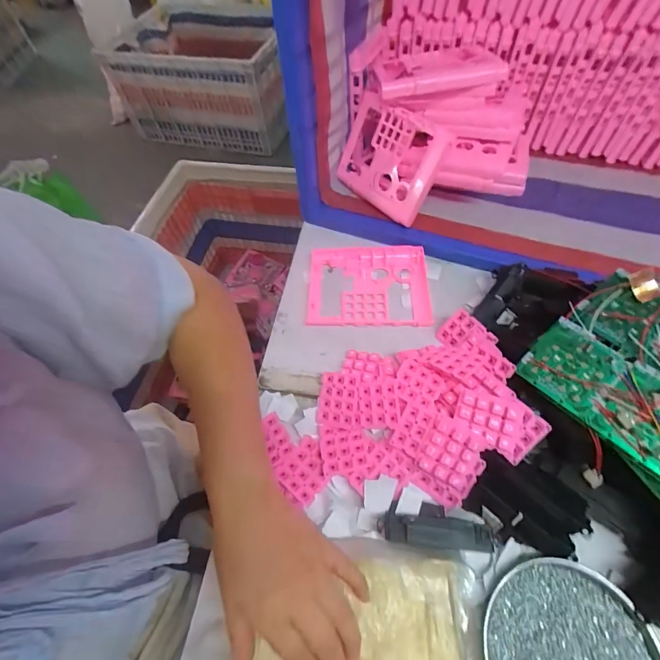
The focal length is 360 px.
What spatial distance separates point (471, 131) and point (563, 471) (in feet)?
1.504

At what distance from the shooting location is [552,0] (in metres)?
0.490

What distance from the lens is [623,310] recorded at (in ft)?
1.177

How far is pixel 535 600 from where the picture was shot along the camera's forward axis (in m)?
0.314

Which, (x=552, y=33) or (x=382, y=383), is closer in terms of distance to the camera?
(x=382, y=383)

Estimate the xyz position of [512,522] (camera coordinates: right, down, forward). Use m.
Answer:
(0.169, 0.179, 0.333)

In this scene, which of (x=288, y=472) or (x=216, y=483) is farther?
(x=288, y=472)

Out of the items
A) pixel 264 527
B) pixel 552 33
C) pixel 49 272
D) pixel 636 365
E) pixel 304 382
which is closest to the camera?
pixel 49 272

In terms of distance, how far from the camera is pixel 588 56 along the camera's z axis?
509 millimetres

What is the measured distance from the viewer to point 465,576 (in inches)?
12.32

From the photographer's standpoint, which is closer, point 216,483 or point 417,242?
point 216,483

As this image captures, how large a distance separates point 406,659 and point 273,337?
1.128 ft

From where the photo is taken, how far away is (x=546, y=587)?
317mm

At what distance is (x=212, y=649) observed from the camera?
0.977 ft

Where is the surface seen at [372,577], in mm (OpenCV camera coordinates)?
(38, 217, 316)

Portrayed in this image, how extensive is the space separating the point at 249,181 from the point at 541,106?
32.82 inches

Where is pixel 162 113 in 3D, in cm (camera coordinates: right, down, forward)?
(-83.3, -107.6, 179.1)

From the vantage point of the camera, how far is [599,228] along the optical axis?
20.56 inches

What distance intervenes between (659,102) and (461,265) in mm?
361

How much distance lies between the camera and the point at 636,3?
45.7 cm

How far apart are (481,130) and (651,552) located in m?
0.523

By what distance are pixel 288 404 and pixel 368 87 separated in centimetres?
51.6

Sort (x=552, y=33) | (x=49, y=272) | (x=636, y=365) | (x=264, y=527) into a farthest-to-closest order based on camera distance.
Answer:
(x=552, y=33)
(x=636, y=365)
(x=264, y=527)
(x=49, y=272)
